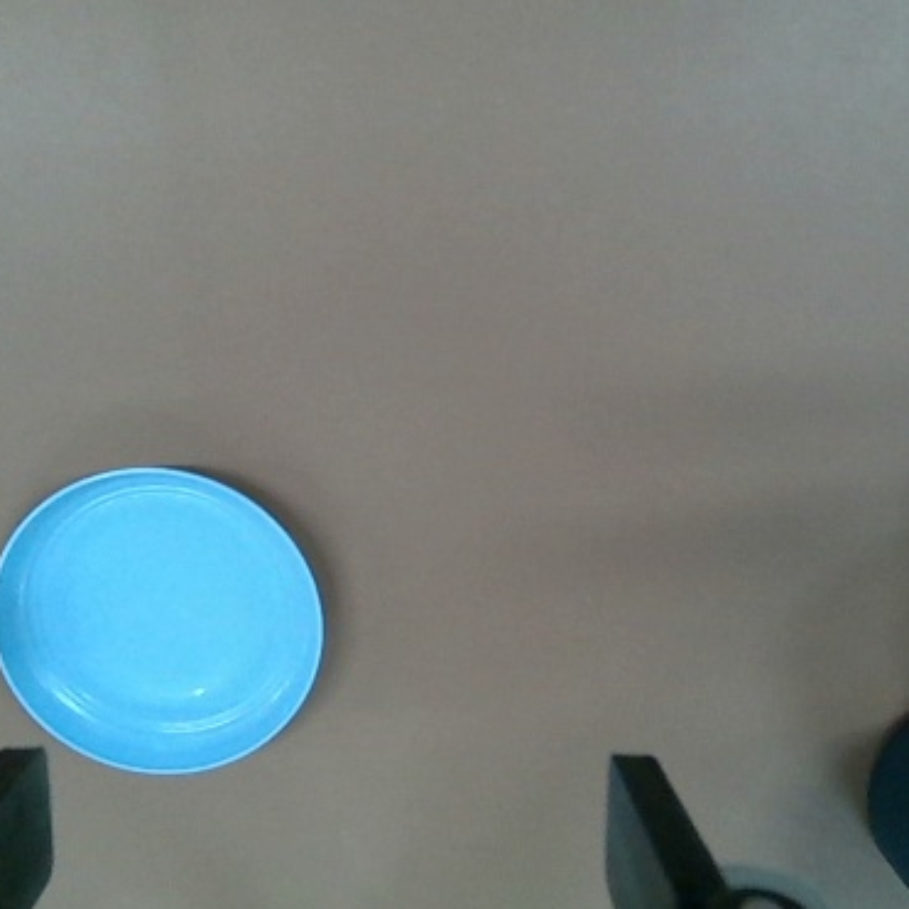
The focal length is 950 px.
Input: What's the lateral misalignment of the blue plate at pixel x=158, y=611 relative to the jaws?
Output: 5.3 inches to the left
Input: how much further forward from the fingertips to the blue plate
Output: approximately 16.2 inches
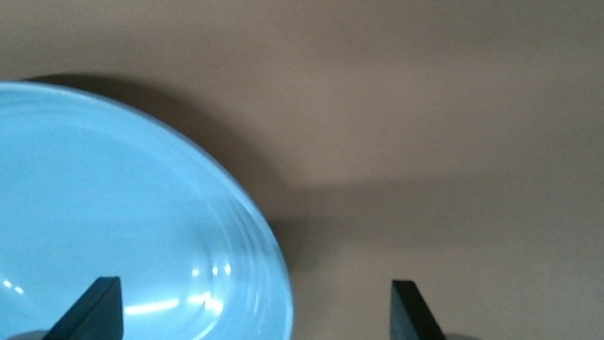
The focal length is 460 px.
Input: What's the lateral misalignment of the blue plate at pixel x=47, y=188 relative to the jaws?
Output: 3.8 inches to the left
Input: how much further forward from the fingertips to the blue plate
Output: approximately 1.7 inches
